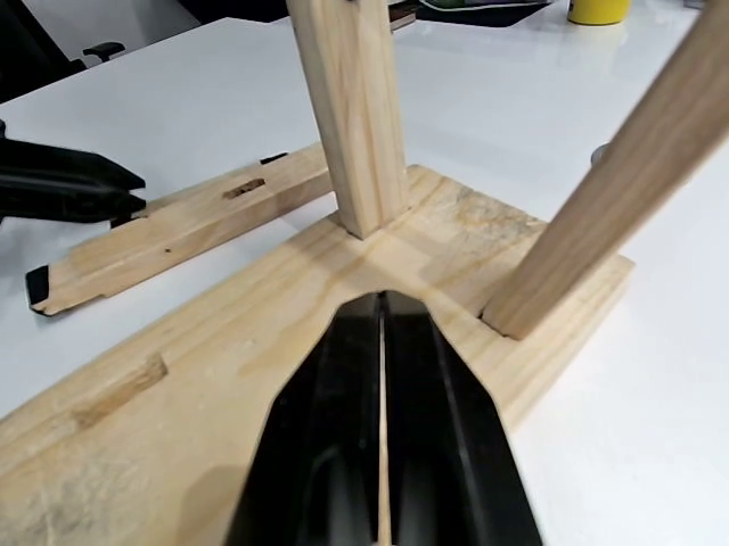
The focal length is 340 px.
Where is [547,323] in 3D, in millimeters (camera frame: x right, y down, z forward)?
(69, 13, 134)

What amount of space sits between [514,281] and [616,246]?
0.109 feet

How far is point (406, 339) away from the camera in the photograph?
7.5 centimetres

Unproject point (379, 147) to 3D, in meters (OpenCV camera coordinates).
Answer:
(0.005, -0.065, 0.158)

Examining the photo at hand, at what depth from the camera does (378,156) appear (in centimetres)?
16.0

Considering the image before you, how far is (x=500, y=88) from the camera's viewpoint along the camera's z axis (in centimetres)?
33.5

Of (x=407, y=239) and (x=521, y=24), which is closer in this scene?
(x=407, y=239)

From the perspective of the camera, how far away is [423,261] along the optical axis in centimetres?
16.4

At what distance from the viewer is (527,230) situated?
0.552ft

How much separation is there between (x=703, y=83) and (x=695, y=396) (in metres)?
0.118

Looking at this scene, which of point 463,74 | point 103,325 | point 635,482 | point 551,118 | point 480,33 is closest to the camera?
point 635,482

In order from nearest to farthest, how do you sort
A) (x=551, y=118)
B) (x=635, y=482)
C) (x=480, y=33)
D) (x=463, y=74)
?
(x=635, y=482) → (x=551, y=118) → (x=463, y=74) → (x=480, y=33)

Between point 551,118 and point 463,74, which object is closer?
point 551,118

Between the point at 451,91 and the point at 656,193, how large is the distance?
0.319 metres

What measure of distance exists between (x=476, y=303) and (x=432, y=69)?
34.9cm

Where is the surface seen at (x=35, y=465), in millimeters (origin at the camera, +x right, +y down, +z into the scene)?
(-119, 63, 121)

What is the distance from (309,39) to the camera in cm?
12.6

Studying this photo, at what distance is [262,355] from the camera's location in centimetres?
14.1

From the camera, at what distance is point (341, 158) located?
15.4 centimetres

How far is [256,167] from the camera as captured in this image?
0.255 m

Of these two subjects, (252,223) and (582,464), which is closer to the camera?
(582,464)

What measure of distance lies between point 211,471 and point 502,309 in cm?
11.4

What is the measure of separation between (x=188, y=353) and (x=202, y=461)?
4.8cm
